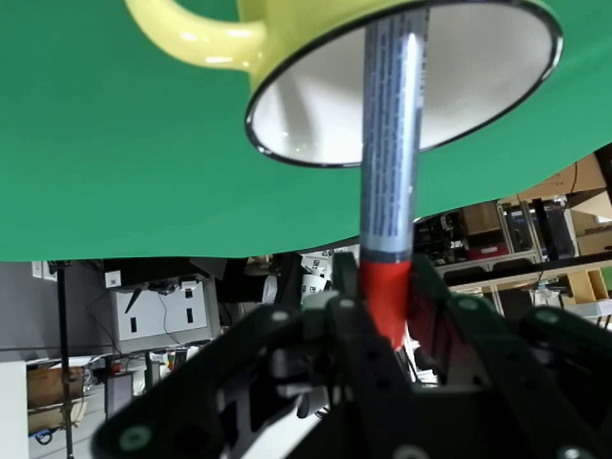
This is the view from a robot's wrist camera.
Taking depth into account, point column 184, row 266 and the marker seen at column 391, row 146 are 7 ft apart.
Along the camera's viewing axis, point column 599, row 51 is 1 ft out.
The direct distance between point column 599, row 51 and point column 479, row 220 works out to 13 ft.
